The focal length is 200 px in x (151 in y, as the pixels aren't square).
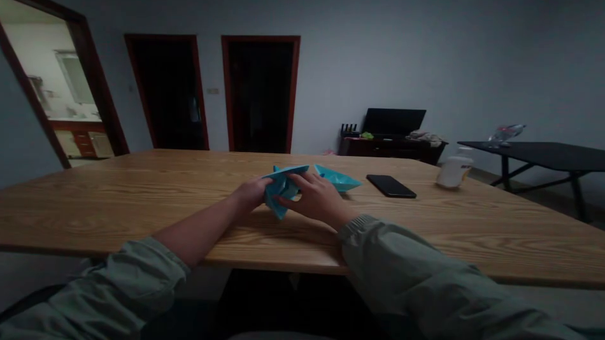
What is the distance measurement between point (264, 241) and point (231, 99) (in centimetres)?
263.6

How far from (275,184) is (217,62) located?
101.76 inches

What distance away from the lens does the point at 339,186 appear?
0.556 metres

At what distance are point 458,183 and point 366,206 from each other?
1.142 feet

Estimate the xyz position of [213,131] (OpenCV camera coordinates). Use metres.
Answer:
(-1.170, -0.681, 2.495)

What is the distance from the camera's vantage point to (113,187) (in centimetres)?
47.2

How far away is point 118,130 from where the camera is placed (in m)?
2.007

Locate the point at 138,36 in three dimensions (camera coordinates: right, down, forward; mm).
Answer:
(-1638, -1769, 1794)

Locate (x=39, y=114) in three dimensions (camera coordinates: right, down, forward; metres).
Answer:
(-2.036, -0.576, 1.284)

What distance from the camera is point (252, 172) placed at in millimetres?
657

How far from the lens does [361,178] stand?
66.4 cm

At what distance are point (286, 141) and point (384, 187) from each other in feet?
7.333

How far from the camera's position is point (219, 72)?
87.57 inches

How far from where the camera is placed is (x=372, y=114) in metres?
2.480

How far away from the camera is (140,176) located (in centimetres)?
55.0

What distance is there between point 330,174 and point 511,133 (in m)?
1.706

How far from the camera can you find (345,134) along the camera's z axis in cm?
255.7
